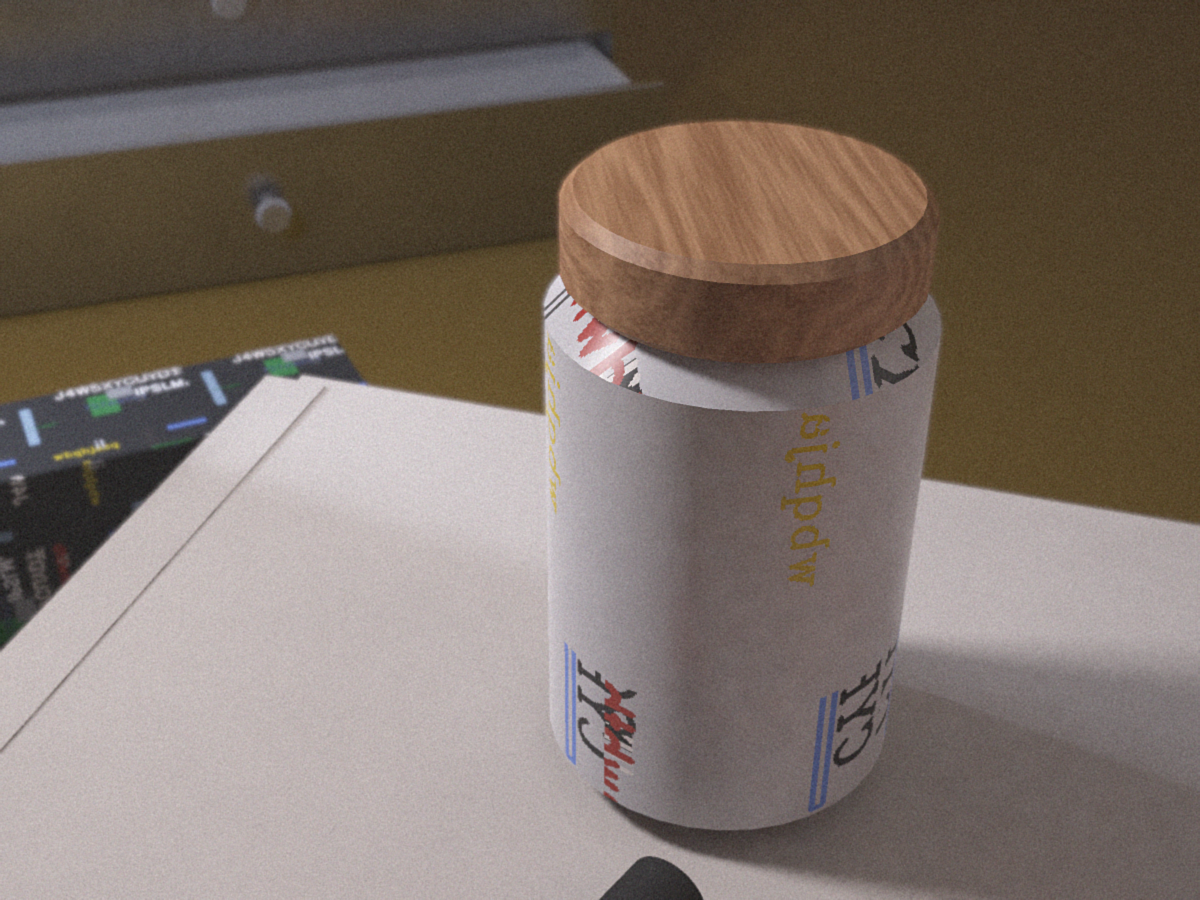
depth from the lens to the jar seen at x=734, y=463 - 221 millimeters
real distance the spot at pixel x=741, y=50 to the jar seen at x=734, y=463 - 1702 millimeters
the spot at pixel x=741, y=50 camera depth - 1852 millimeters
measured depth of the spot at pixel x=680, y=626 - 239 millimeters
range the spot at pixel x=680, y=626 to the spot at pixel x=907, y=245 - 66 millimeters
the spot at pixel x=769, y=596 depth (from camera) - 234 millimeters
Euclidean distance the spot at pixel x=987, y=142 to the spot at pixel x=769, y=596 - 1471 millimeters
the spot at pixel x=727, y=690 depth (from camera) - 244 millimeters
